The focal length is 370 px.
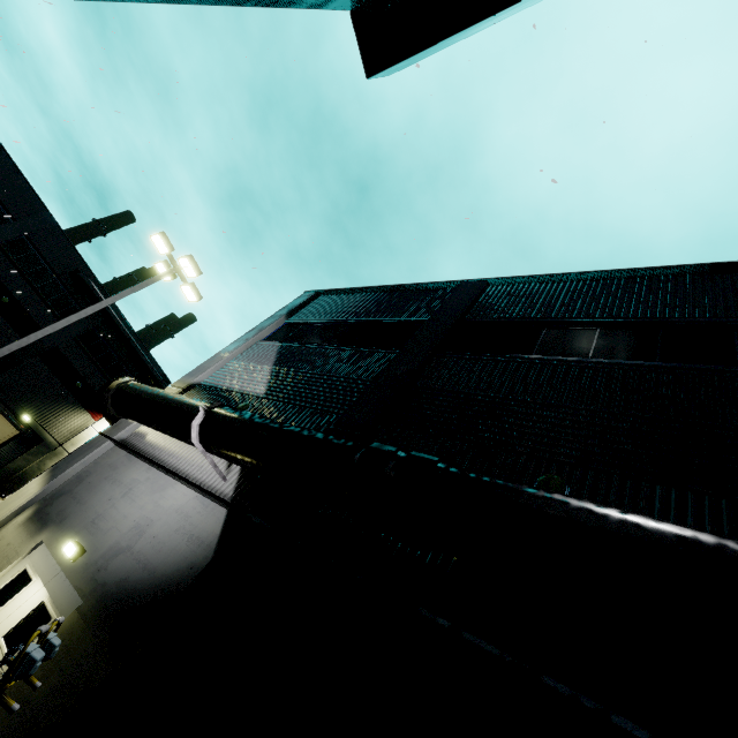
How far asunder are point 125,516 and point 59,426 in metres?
30.5

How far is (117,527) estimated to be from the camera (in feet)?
26.1

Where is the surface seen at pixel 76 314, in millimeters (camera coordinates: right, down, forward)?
(-8417, -1577, 10625)

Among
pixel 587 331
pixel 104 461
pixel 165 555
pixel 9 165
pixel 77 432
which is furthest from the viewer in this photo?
pixel 77 432

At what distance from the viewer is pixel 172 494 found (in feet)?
27.3

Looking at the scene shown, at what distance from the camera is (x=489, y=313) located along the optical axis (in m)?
10.8

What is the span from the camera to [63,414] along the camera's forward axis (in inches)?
1220

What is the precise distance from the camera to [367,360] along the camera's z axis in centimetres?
1070

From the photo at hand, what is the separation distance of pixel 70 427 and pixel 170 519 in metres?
32.0

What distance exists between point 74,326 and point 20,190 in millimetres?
10499

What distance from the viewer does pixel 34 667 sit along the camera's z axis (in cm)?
315

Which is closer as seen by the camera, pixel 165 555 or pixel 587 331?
pixel 165 555

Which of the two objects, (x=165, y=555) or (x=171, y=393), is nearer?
(x=165, y=555)

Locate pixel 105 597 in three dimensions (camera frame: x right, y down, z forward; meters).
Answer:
(-4.63, 4.02, 6.48)

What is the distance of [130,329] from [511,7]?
38.2m

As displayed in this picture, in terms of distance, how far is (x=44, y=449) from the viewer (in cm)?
3017

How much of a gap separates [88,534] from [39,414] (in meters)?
29.8

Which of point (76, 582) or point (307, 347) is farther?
point (307, 347)

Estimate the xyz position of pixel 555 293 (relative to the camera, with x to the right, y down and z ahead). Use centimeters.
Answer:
(533, -216, 1057)

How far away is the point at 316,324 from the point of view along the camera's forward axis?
14578mm

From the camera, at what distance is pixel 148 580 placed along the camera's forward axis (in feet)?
21.4

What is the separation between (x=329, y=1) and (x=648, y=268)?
31.3ft

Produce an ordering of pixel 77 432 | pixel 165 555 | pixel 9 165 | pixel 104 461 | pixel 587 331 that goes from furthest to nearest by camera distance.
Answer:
1. pixel 77 432
2. pixel 9 165
3. pixel 104 461
4. pixel 587 331
5. pixel 165 555
